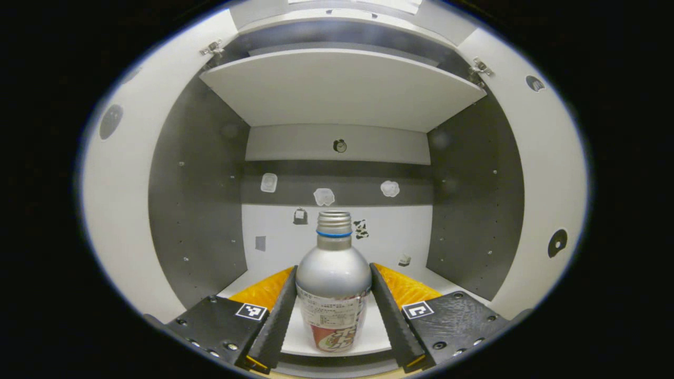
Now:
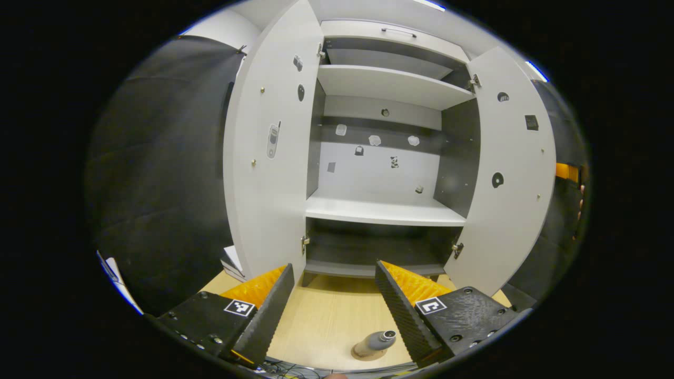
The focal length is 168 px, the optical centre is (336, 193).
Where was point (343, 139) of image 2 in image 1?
[273, 198]
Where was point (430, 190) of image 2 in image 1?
[422, 258]
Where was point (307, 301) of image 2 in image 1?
out of view
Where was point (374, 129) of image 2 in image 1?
[324, 176]
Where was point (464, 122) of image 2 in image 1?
[472, 143]
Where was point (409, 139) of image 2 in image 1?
[383, 187]
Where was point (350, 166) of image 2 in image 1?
[288, 242]
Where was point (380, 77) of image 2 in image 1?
[316, 71]
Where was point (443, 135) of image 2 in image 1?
[434, 171]
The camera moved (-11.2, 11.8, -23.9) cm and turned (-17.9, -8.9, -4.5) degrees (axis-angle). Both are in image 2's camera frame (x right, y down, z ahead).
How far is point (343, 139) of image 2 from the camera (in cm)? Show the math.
Same point in image 1: (273, 198)
Lens distortion: too large to triangulate
Depth ≈ 60.6 cm
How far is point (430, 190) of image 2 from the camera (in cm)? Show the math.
Same point in image 1: (422, 258)
Lens distortion: too large to triangulate
Depth ≈ 63.9 cm
